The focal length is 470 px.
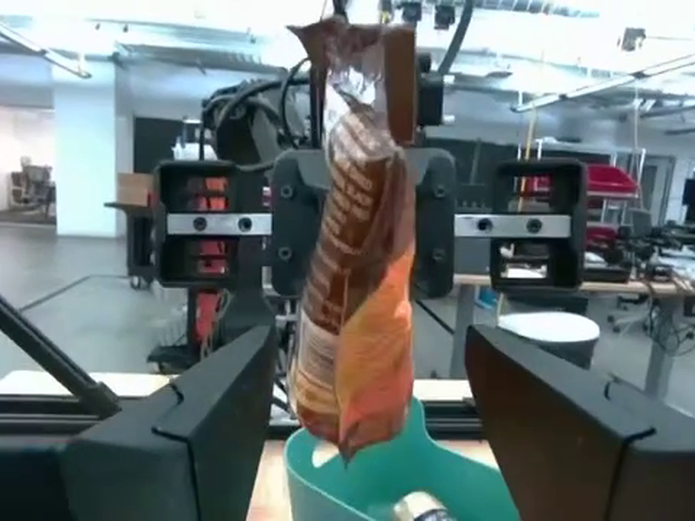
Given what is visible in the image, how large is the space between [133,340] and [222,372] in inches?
122.95

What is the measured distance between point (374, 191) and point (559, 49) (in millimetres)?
4802

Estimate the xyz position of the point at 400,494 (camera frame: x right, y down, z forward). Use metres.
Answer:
(0.051, 0.228, 0.456)

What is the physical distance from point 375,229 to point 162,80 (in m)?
4.95

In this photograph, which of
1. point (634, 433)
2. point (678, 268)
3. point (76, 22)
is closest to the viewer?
point (634, 433)

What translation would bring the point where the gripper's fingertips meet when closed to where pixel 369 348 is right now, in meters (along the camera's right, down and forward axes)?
(0.001, 0.004, 0.013)

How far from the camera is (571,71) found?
4485mm

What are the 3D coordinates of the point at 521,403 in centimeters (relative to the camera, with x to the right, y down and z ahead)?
(3.0, 2.5, 8.2)

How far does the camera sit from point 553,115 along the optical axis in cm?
463.6

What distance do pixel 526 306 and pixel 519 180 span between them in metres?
2.88

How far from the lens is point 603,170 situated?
172.25 inches

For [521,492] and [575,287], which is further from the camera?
[575,287]

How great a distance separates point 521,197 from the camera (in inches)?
8.16

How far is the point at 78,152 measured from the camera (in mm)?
4517

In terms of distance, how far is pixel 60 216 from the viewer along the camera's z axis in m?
4.62

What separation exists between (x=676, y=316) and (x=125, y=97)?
4738mm

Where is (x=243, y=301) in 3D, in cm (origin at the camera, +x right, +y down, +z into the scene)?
(-12.2, 4.8, 54.1)

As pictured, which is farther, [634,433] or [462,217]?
[462,217]

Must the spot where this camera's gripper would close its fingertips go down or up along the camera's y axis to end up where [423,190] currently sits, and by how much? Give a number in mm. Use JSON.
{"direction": "up", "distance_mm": 46}

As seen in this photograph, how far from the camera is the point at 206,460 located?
62 mm

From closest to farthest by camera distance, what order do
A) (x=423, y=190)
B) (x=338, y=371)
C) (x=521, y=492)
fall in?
1. (x=521, y=492)
2. (x=338, y=371)
3. (x=423, y=190)

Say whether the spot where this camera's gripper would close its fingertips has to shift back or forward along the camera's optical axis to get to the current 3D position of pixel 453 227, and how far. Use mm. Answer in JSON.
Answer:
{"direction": "forward", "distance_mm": 83}

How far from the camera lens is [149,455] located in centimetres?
4.7

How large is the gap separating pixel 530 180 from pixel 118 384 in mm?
648

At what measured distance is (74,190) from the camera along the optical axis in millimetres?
4581

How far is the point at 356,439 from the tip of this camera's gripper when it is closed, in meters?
0.04
